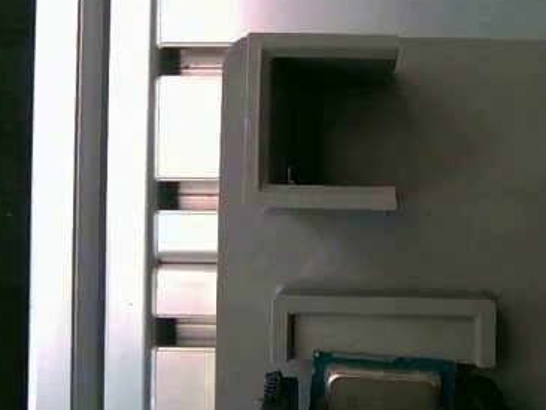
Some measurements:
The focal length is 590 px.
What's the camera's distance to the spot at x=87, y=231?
0.184 metres.
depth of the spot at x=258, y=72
About 0.128 metres.
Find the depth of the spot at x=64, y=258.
That's 0.183 metres.
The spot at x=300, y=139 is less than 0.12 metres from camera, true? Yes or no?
no
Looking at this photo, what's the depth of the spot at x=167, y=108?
The spot at x=167, y=108 sits about 0.178 metres away.
